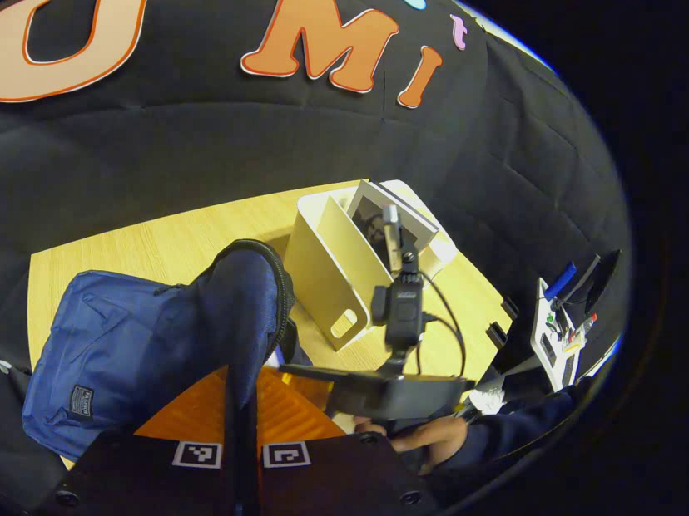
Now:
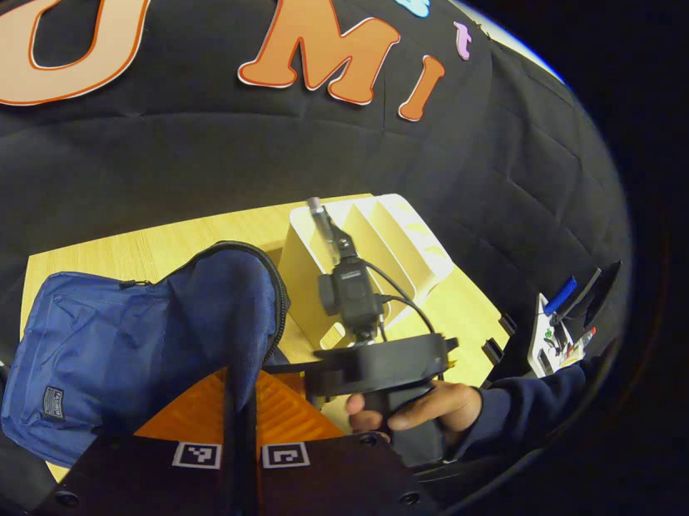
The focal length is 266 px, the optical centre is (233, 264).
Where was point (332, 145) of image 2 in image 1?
[333, 133]
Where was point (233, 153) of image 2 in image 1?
[235, 142]
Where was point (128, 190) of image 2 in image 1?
[130, 183]
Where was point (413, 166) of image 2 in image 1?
[412, 152]
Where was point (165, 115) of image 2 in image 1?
[166, 106]
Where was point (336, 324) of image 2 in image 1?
[347, 311]
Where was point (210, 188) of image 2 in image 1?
[213, 178]
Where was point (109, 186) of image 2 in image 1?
[111, 180]
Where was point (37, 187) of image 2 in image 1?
[37, 184]
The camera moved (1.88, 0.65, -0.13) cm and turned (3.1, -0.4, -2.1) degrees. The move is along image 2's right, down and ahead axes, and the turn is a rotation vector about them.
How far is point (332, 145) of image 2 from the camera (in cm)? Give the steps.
In image 1: (333, 133)
Lens distortion: too large to triangulate
Depth ≈ 58.2 cm
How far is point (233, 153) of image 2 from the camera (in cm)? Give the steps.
In image 1: (235, 142)
Lens distortion: too large to triangulate
Depth ≈ 51.6 cm
